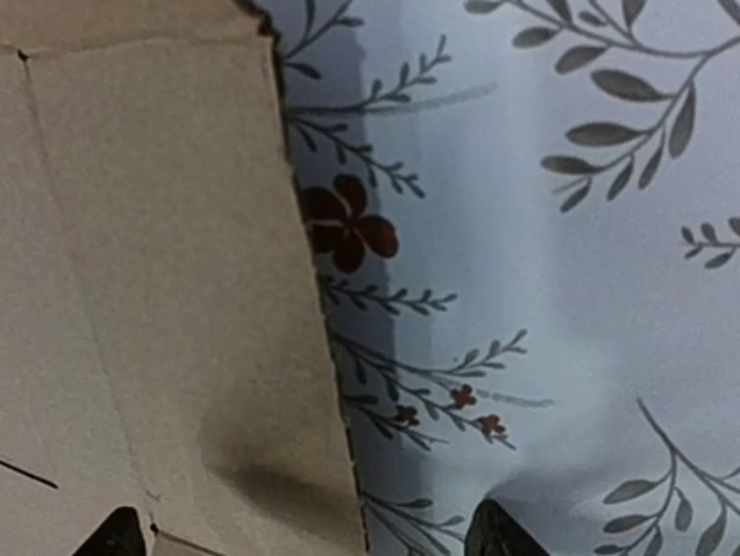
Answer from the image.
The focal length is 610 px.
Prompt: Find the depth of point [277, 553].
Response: 11.7 cm

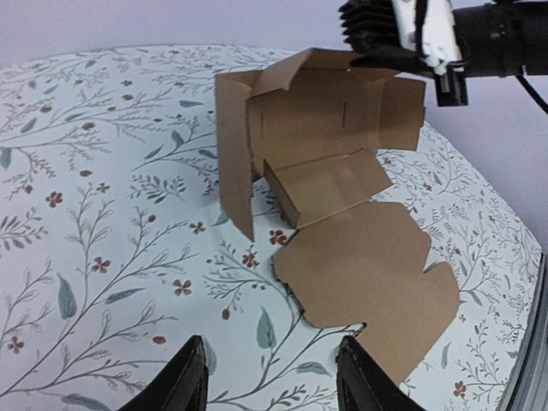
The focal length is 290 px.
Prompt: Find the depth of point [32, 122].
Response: 24.4 cm

